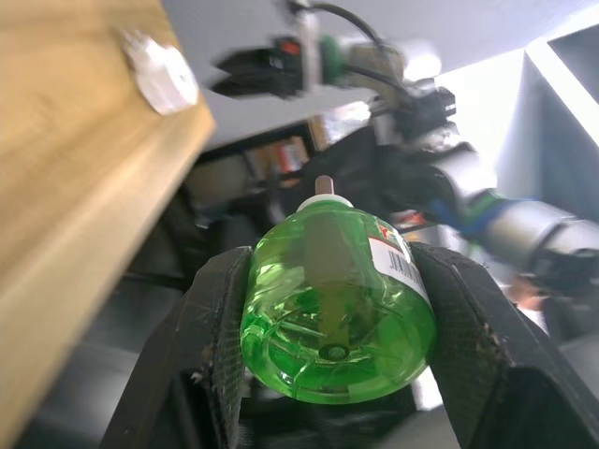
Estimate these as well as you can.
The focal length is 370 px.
Operator: What is the distance between the camera and pixel (158, 145)?
Robot: 36.0 centimetres
Operator: From this vantage point, how far off is pixel (466, 325)?
Robot: 6.5 centimetres
Operator: What is the distance between the bottle at pixel (339, 313) and pixel (466, 325), measured point to point?
Robot: 2.3 centimetres
Operator: How far away from the viewer does the bottle at pixel (339, 313) sit?
Robot: 7.3 centimetres
Operator: How much distance separates the camera from pixel (483, 183)?
Robot: 34.6 centimetres
Operator: Distance of pixel (188, 326) from the lens?
Robot: 6.5 centimetres
Operator: How far into the scene is pixel (280, 272), counting from the camera?
Robot: 7.8 centimetres
